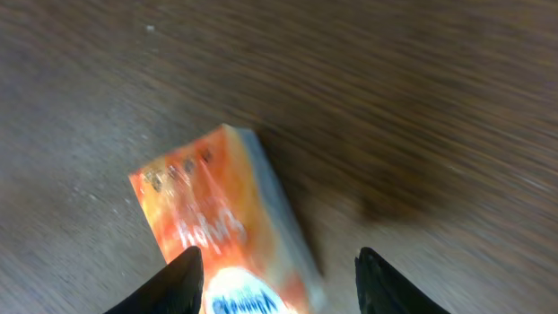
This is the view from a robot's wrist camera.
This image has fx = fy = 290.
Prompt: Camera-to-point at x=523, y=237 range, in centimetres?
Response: 9.8

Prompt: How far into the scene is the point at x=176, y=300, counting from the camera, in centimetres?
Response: 7.3

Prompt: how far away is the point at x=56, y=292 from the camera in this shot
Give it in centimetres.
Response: 17.4

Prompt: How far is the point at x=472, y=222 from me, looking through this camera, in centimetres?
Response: 10.2

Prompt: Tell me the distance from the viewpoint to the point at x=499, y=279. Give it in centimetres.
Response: 10.1

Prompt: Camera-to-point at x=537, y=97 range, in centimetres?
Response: 9.4

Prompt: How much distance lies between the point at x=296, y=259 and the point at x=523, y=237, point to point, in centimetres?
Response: 7.8

